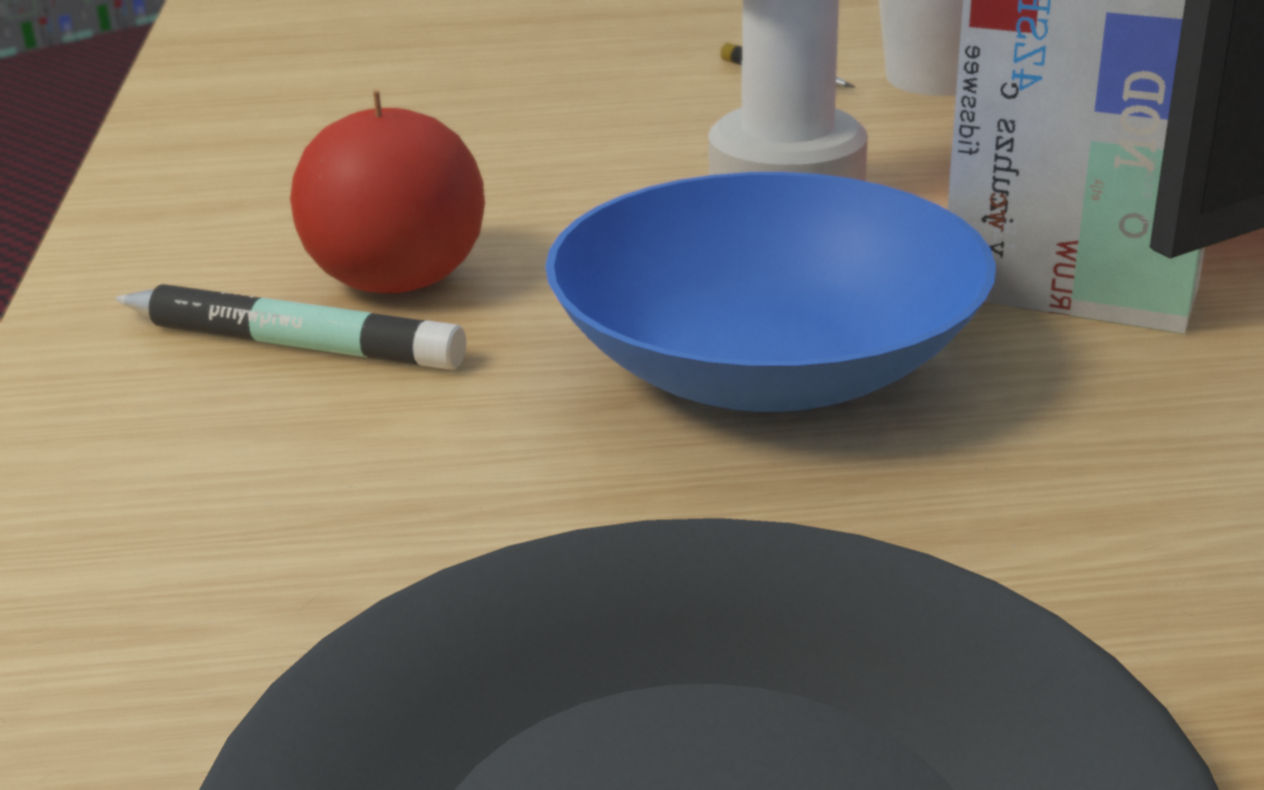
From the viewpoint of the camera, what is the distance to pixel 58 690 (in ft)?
1.452

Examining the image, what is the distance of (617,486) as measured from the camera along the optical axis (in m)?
0.523

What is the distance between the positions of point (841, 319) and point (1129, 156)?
0.388 feet

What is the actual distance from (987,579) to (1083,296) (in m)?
0.207

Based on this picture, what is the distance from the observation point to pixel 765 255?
0.635 m

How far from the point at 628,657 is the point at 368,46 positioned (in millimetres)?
580

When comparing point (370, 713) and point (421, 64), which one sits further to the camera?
point (421, 64)

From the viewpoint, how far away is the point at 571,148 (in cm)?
78.0

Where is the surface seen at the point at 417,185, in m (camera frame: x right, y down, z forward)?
(-0.081, -0.079, 0.608)

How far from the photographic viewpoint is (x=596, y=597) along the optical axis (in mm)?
447

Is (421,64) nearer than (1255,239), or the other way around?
(1255,239)

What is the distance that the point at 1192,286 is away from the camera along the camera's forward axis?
0.590m

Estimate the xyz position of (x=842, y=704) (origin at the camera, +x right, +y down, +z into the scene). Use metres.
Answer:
(0.055, 0.081, 0.422)

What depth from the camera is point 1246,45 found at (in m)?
0.419

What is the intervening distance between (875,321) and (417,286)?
0.179 m

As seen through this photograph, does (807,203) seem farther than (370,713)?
Yes

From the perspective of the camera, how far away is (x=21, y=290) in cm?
66.2
